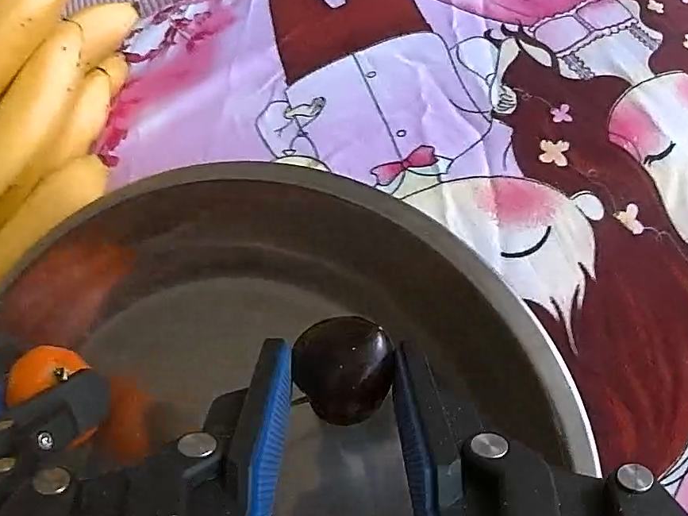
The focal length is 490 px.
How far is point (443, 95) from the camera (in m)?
0.211
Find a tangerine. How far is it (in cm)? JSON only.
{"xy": [45, 371], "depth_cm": 14.5}
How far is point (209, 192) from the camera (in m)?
0.171
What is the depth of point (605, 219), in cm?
15.7
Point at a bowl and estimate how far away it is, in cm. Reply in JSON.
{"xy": [449, 313], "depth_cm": 13.9}
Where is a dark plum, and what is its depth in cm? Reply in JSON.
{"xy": [346, 367], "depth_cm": 11.7}
